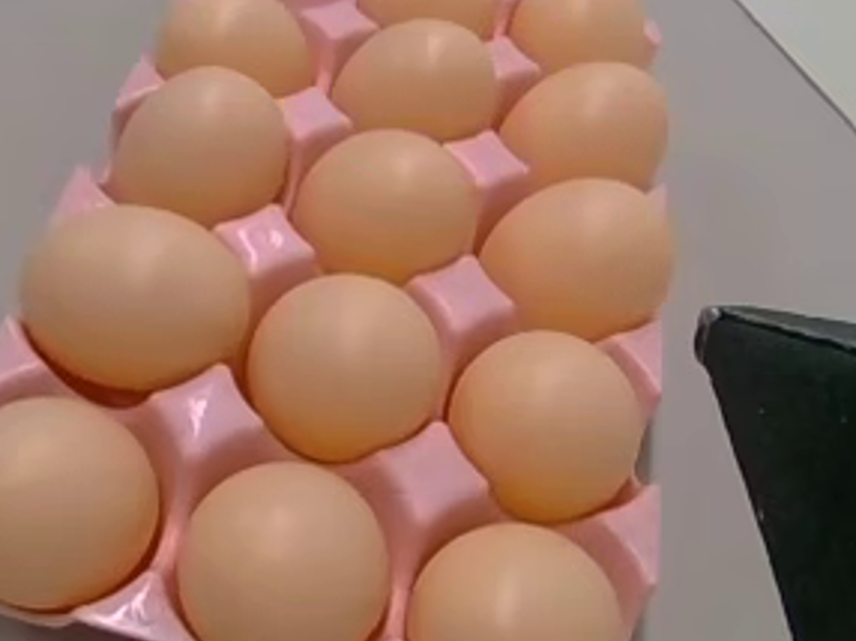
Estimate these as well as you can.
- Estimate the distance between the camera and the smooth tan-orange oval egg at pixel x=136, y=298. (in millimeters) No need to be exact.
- 237 mm
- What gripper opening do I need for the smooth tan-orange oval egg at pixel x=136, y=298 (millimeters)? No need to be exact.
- 47 mm
